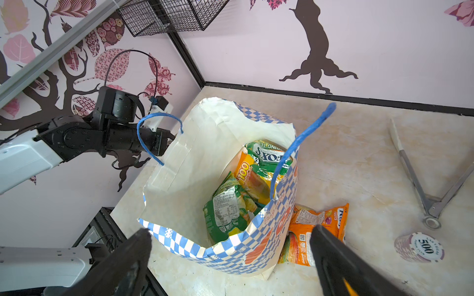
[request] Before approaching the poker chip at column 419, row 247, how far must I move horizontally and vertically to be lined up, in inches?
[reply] right by 12.3 inches; down by 7.1 inches
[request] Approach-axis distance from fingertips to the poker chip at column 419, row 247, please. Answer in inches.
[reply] approximately 4.5 inches
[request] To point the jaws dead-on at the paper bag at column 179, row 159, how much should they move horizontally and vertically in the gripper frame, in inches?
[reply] left by 4.5 inches; down by 4.2 inches
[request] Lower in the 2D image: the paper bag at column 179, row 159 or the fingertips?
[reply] the fingertips
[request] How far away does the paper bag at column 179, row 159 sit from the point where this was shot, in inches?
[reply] approximately 14.3 inches
